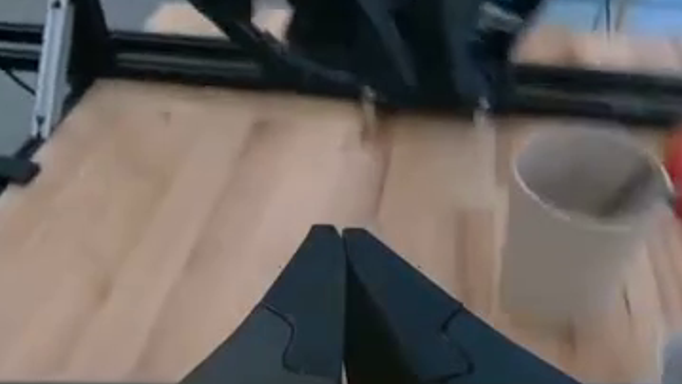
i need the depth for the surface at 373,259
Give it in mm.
91 mm or so.
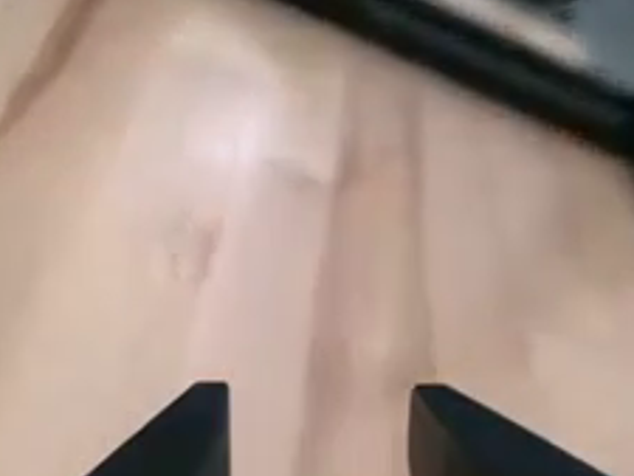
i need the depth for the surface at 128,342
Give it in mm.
285 mm or so.
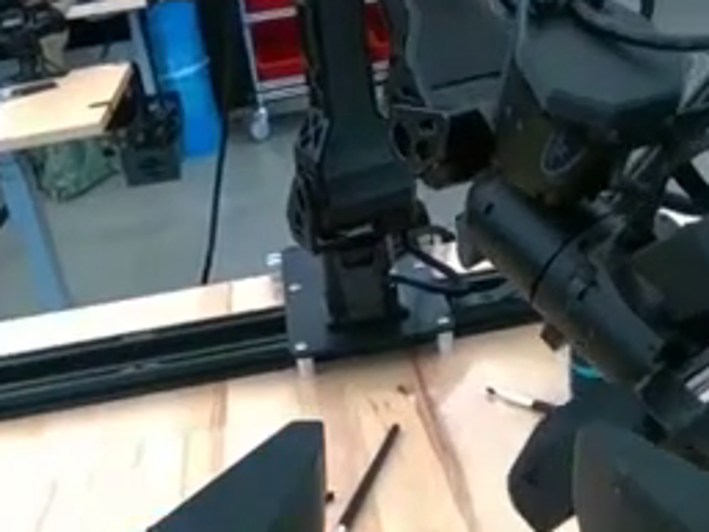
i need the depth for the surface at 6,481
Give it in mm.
598 mm or so.
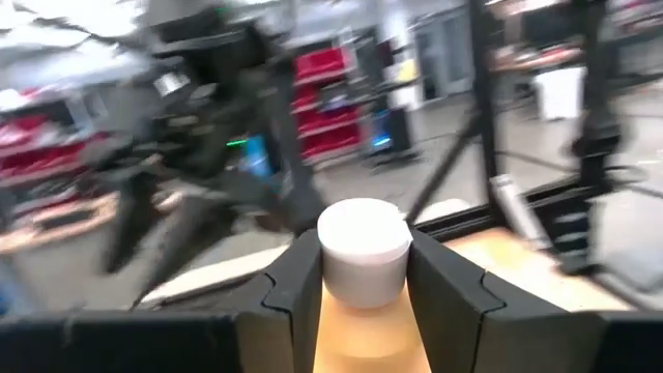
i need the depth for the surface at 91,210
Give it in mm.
1841 mm or so.
